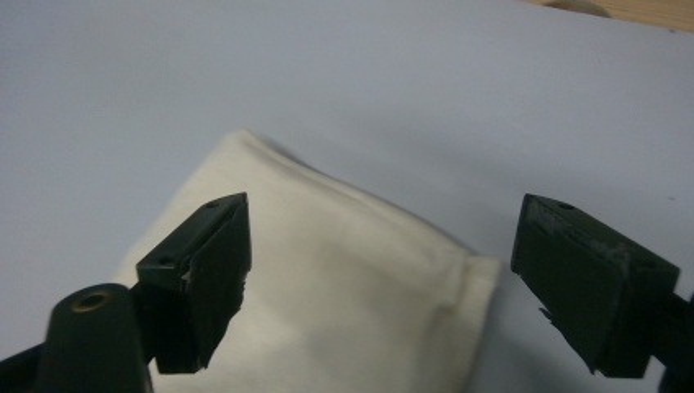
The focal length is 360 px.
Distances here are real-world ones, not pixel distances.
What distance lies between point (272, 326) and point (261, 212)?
5.6 centimetres

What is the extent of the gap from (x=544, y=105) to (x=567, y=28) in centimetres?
5.6

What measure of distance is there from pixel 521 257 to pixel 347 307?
75mm

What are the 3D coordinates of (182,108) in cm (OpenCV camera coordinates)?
(-10.4, -5.6, 22.6)

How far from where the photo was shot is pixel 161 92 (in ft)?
0.78

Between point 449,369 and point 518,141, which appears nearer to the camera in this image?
point 449,369

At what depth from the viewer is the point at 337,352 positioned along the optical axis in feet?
0.45

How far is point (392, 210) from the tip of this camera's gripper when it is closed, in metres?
0.05

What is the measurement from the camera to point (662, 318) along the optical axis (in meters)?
0.06

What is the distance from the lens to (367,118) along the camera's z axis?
7.50 inches

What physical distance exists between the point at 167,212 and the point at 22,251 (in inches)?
3.51

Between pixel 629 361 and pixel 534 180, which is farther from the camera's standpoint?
pixel 534 180

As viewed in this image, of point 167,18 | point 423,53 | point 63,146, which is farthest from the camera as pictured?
point 167,18

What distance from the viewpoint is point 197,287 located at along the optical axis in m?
0.07

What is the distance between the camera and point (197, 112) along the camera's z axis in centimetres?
22.1

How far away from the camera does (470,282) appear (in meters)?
0.14

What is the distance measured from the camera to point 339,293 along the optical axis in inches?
5.87

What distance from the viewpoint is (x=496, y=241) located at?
146 millimetres

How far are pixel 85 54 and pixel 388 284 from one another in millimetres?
302

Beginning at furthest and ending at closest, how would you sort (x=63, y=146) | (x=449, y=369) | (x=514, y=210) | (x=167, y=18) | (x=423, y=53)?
(x=167, y=18)
(x=63, y=146)
(x=423, y=53)
(x=514, y=210)
(x=449, y=369)

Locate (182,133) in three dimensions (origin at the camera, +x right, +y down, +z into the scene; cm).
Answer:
(-9.9, -3.8, 21.5)

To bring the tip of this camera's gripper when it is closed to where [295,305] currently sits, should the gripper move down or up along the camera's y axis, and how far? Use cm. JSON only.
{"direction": "down", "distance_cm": 4.0}

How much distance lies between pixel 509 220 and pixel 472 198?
0.058 feet

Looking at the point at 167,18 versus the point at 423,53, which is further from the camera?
the point at 167,18

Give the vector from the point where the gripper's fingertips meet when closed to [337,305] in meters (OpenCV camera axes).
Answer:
(-0.012, 0.039, 0.035)

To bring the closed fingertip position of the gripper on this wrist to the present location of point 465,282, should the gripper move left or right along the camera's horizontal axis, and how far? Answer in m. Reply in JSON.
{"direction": "right", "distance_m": 0.039}

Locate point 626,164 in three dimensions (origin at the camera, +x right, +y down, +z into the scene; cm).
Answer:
(11.9, -1.3, 15.0)
